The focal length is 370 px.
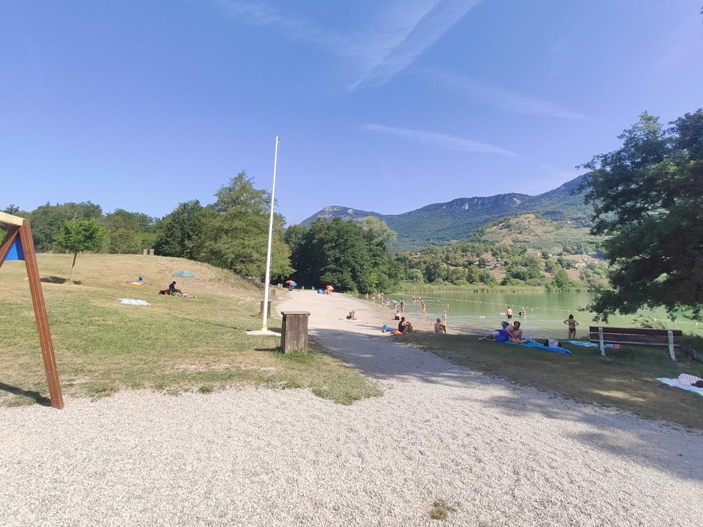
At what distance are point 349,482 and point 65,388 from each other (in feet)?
16.6

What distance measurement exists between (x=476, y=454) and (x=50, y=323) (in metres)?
11.9

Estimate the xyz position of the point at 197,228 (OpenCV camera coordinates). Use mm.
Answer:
(-23318, -5320, 56001)

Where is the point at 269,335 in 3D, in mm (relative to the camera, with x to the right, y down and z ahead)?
(-2529, 2245, 11434)

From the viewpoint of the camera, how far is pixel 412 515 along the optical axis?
287 centimetres

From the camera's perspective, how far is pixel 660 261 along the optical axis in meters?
12.6

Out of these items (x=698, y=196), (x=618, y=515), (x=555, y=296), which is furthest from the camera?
(x=555, y=296)

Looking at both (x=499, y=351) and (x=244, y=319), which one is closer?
(x=499, y=351)

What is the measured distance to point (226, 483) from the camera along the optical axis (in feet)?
10.7

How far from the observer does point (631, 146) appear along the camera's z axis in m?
14.9

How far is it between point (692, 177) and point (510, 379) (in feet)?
32.3

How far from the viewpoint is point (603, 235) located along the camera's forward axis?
17.0 meters

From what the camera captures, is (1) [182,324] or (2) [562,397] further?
(1) [182,324]

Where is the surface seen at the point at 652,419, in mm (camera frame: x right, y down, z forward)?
(4355, 2254, 5212)

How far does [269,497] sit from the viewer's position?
10.0ft

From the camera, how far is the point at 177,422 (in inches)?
182

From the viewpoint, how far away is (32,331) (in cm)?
937

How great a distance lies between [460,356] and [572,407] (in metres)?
4.06

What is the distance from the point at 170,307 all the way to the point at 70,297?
3919 millimetres

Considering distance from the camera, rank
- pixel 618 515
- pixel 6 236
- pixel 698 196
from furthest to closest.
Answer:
pixel 698 196 → pixel 6 236 → pixel 618 515

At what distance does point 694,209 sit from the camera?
35.9 ft

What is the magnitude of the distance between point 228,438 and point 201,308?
53.6 feet
